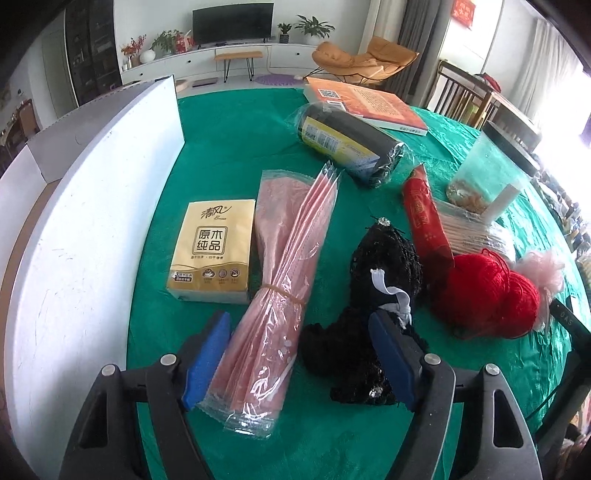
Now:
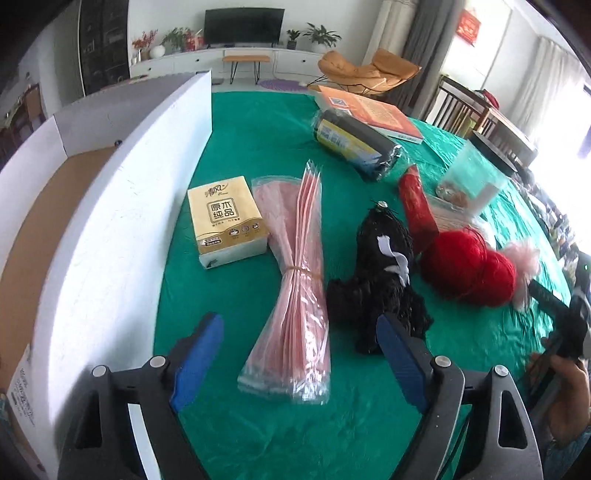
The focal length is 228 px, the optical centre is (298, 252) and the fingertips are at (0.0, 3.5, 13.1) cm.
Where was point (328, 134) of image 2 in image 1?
[314, 134]
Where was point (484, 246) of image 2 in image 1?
[507, 271]
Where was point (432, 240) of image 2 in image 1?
[446, 268]
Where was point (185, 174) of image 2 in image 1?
[150, 197]
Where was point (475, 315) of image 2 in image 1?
[490, 346]
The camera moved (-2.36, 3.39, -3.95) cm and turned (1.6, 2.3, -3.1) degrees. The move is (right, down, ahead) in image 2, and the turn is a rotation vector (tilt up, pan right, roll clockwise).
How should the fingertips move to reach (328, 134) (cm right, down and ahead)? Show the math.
In image 1: (314, 134)
Lens distortion: too large to triangulate
Depth ≈ 26.9 cm
Right of the camera ≈ 4.0 cm
Down from the camera ≈ -15.6 cm
Offset = (right, down, depth) - fingertips = (4.0, -15.6, 26.9) - (0.0, 3.5, 13.1) = (4.0, -19.1, 13.8) cm
Between the fingers? no
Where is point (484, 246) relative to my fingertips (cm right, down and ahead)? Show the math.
In image 1: (507, 271)
Lens distortion: too large to triangulate
Depth ≈ 16.8 cm
Right of the camera ≈ 18.2 cm
Down from the camera ≈ -0.6 cm
Offset = (right, down, depth) - fingertips = (18.2, -0.6, 16.8) - (0.0, 3.5, 13.1) = (18.2, -4.1, 3.7) cm
Between the fingers? no
